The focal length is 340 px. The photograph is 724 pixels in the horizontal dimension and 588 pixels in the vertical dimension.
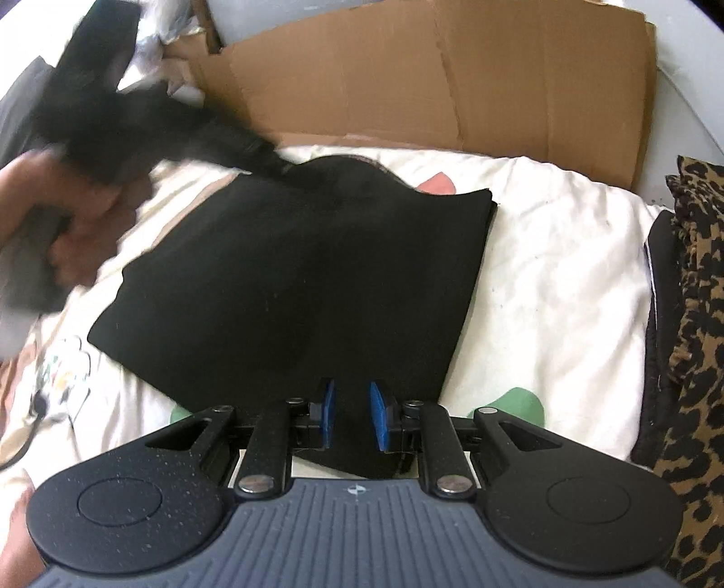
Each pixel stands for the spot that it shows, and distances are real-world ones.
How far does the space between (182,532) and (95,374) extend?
32.4 cm

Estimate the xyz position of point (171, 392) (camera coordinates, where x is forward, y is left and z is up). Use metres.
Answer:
(0.224, 0.148, -0.068)

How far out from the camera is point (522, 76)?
26.3 cm

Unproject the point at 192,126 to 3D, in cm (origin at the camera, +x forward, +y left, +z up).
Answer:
(12.7, 8.0, 8.6)

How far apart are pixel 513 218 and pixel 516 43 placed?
0.654 ft

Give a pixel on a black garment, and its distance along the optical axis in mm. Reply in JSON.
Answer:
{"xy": [308, 272], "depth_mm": 261}

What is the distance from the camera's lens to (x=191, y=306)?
0.876ft

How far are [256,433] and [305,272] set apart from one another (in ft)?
0.65

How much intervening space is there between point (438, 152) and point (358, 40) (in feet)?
0.69

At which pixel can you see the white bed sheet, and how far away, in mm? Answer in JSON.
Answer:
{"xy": [557, 253], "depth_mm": 239}

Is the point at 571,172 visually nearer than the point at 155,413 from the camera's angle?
No

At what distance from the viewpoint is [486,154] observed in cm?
38.5

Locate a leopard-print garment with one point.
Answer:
[697,317]

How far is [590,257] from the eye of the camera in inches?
8.90

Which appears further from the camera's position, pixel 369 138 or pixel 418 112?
pixel 369 138

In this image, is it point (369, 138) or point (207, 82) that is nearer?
point (369, 138)

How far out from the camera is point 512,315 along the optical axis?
0.22 meters

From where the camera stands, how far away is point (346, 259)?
0.26 m

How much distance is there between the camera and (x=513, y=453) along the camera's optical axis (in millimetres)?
62

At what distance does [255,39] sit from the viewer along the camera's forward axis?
454 mm

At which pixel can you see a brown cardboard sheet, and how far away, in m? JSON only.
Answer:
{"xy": [453, 82], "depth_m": 0.340}
